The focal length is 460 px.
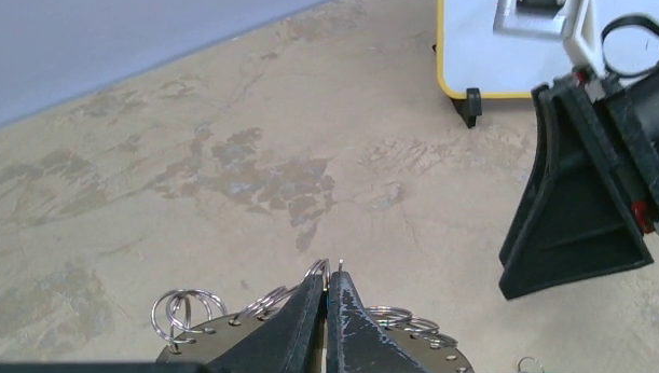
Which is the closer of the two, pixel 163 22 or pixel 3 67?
pixel 3 67

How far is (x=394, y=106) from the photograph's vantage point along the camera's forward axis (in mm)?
528

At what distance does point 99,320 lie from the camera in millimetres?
339

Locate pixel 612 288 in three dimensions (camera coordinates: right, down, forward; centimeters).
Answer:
(22.6, 8.1, 35.4)

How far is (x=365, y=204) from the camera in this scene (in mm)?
421

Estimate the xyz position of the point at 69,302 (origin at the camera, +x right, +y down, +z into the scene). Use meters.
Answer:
(-0.193, 0.087, 0.350)

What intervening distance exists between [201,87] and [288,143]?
14.7 cm

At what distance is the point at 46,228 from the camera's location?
1.318 ft

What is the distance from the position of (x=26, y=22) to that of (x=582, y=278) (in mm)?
571

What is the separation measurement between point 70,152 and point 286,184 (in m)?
0.221

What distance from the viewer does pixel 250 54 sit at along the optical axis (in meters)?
0.607

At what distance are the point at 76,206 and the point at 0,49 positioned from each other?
0.217m

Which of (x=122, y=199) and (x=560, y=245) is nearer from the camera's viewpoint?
(x=560, y=245)

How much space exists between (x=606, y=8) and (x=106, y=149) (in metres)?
0.546

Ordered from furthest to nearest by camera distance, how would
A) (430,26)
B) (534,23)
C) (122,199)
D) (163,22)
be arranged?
(430,26) → (163,22) → (122,199) → (534,23)

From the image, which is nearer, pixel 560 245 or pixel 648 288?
pixel 560 245

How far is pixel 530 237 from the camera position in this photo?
248 mm

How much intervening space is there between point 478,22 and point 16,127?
494mm

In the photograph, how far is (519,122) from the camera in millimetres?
509

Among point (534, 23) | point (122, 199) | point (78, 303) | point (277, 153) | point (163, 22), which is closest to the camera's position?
point (534, 23)

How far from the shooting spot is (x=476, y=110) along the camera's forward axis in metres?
0.483

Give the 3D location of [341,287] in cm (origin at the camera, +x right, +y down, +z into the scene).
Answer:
(0.3, 2.7, 12.3)

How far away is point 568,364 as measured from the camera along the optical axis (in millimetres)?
311
